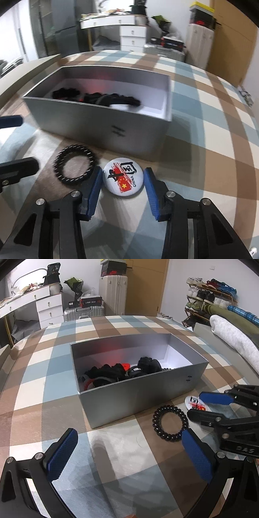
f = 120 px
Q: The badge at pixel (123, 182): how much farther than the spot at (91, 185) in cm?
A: 2.8 cm.
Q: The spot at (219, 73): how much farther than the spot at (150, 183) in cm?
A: 140.6 cm.
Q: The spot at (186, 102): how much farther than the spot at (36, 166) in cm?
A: 14.0 cm.
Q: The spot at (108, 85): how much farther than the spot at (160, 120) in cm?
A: 10.2 cm.
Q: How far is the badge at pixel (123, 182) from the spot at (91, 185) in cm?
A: 3.7 cm.
